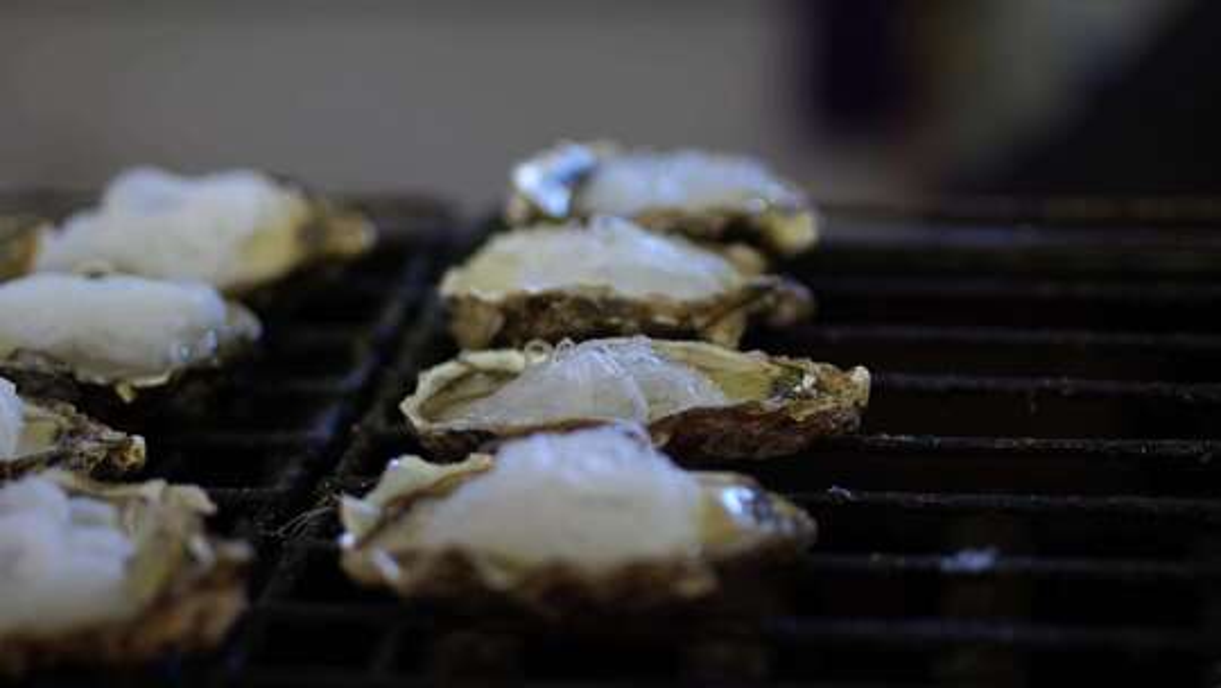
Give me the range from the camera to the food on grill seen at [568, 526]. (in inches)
~18.6 inches
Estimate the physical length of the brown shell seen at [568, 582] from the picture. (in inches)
~3.9 inches
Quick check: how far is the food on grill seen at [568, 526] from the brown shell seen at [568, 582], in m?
~0.014 meters
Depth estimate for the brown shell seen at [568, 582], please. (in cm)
~46.4 centimeters
